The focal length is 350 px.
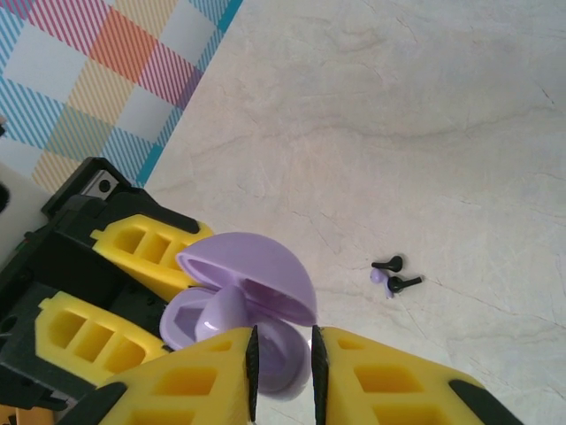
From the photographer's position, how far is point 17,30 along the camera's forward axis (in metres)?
0.495

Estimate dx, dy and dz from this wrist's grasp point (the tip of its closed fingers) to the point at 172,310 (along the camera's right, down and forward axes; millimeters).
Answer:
(-35, -5, 16)

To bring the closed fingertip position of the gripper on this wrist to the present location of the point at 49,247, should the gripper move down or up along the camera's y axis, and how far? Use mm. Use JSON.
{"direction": "up", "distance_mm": 22}

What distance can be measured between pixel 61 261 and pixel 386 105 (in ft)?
1.199

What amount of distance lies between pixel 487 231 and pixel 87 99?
2.054 ft

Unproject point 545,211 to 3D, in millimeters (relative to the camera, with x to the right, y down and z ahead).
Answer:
(222, -2, 287)

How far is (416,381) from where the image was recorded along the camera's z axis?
0.062 meters

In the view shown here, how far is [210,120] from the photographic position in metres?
0.592

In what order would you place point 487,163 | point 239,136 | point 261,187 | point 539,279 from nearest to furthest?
point 539,279 → point 487,163 → point 261,187 → point 239,136

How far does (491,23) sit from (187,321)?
0.412m

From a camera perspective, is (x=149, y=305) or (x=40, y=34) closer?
(x=149, y=305)

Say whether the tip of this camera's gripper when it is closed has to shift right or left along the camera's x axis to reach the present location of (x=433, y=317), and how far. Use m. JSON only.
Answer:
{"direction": "right", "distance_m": 0.141}

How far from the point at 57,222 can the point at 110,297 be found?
0.045m

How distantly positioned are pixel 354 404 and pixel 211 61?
671 mm

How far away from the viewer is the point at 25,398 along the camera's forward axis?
5.23 inches

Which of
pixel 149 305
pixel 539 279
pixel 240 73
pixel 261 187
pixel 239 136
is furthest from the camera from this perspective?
pixel 240 73

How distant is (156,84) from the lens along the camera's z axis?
65.5cm

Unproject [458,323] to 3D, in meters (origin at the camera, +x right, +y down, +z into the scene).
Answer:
(0.159, 0.097, 0.305)

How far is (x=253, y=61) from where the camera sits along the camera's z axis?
56.2cm

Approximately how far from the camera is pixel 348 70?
1.456ft

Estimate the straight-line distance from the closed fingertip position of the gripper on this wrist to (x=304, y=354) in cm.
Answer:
0.8

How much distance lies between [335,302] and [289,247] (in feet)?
0.297

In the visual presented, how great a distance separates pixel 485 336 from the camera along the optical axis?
0.955 ft

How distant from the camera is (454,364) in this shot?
30.0 centimetres

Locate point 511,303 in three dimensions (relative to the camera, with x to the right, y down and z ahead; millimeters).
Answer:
(193, 74, 286)

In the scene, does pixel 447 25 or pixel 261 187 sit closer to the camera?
pixel 447 25

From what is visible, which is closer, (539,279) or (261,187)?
(539,279)
